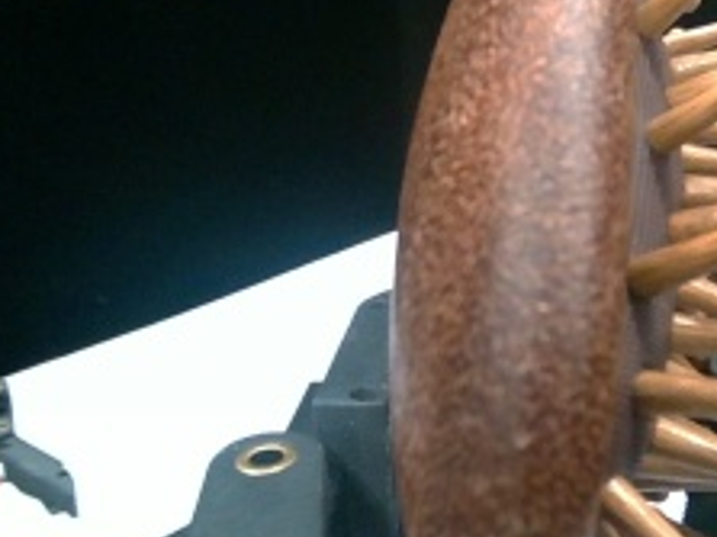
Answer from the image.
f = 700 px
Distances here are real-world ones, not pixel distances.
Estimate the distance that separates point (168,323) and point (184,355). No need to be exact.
Approximately 41 mm
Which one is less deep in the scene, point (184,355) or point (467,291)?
Point (467,291)
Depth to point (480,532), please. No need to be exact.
Approximately 59 mm
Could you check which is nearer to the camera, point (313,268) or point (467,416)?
Point (467,416)
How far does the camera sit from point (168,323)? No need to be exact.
Approximately 582 mm
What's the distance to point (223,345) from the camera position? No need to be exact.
Approximately 557 mm
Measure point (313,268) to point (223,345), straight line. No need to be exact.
Approximately 110 mm
